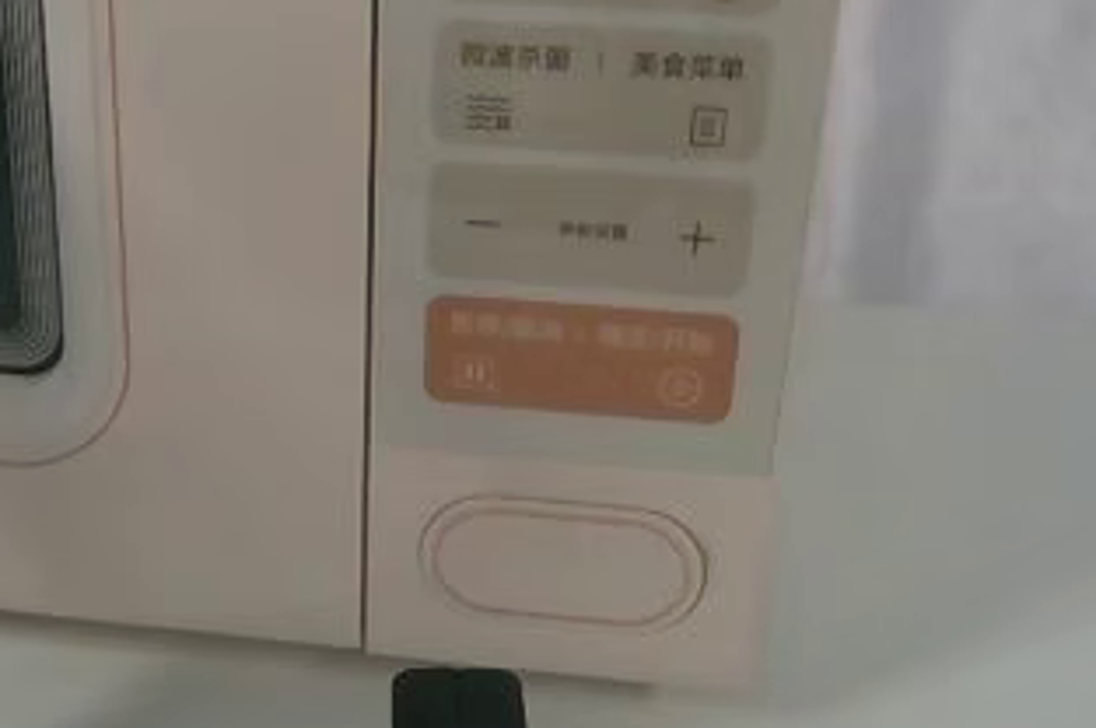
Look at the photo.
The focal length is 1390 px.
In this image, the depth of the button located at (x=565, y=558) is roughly 28.1 centimetres.
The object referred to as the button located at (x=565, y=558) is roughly 5.7 centimetres long.
